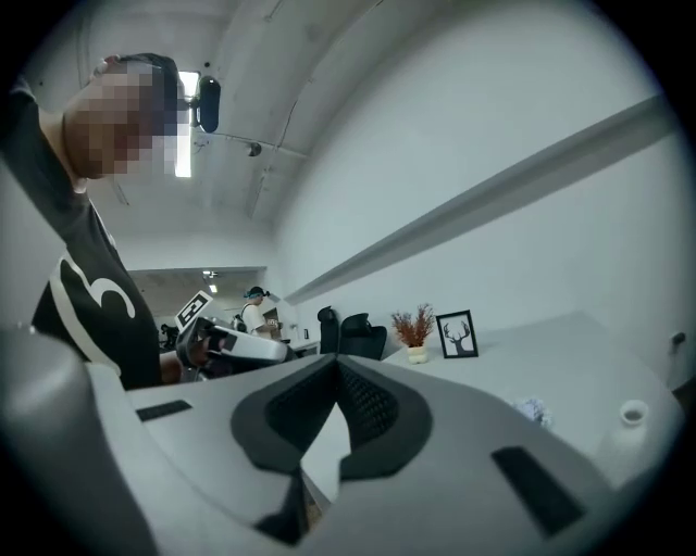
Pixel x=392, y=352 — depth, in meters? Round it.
Its depth is about 1.18 meters.
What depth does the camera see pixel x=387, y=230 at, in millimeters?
About 1023 millimeters from the camera.
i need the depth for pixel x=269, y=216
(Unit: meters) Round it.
Roughly 2.80 meters.
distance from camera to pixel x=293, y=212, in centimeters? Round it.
I'd say 216 centimeters.
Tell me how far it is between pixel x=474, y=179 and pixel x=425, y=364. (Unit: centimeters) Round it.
Roughly 89 centimeters in a straight line.
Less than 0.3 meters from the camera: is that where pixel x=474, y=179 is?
nope
